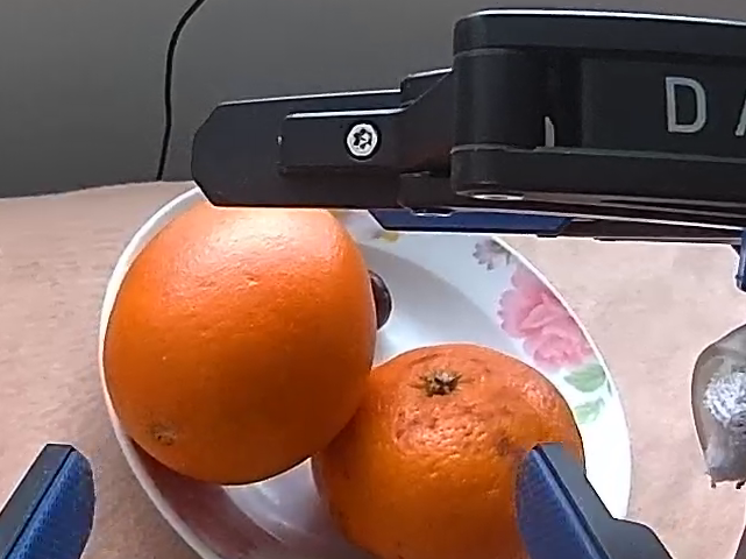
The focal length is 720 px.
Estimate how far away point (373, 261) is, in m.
0.271
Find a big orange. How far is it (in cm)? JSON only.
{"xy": [240, 318], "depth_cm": 14.7}
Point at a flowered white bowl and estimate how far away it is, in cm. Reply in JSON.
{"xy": [272, 539], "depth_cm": 17.8}
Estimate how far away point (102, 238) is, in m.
0.256
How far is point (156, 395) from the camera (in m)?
0.146
